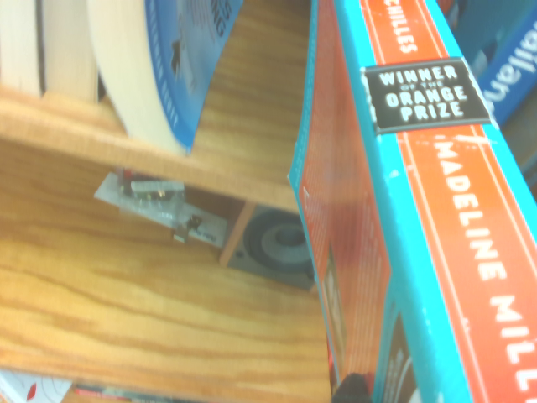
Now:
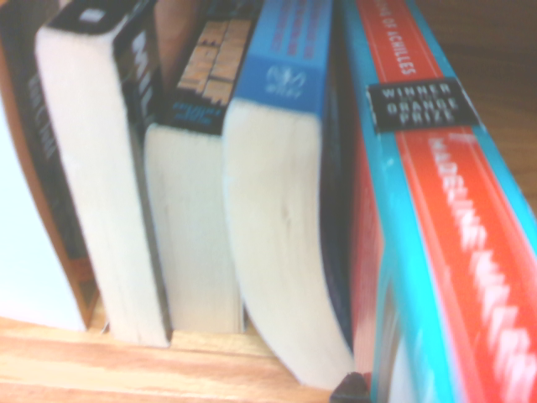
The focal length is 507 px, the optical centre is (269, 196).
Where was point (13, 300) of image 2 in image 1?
out of view
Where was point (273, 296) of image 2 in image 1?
[112, 51]
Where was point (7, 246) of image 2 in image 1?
out of view
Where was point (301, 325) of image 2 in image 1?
[130, 79]
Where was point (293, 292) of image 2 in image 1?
[125, 50]
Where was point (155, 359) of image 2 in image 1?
[30, 101]
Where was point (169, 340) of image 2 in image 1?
[42, 92]
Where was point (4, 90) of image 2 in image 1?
out of view
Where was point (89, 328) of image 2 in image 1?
out of view
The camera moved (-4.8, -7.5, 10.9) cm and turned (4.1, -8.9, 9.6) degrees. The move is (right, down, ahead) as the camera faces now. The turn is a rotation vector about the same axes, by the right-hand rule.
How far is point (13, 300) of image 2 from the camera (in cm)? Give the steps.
Same point in image 1: out of view, so can't triangulate
Depth ≈ 19.3 cm
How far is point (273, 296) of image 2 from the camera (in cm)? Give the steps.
Same point in image 1: (112, 51)
Lens distortion: small
Corrected for the turn = (112, 51) rotated by (-4.1, 8.9, -9.6) degrees = (179, 114)
Shift in y = 114 − 296 = -182 px
Pixels from centre = 114 − 196 = -82 px
Depth = (focal length × move down − pixels from centre × move ahead) ÷ shift = (507 × (-7.5) − (-82) × 10.9) ÷ (-182) = (-3802.5 − (-893.8)) ÷ (-182) = -2908.7 ÷ (-182) = 16.0 cm
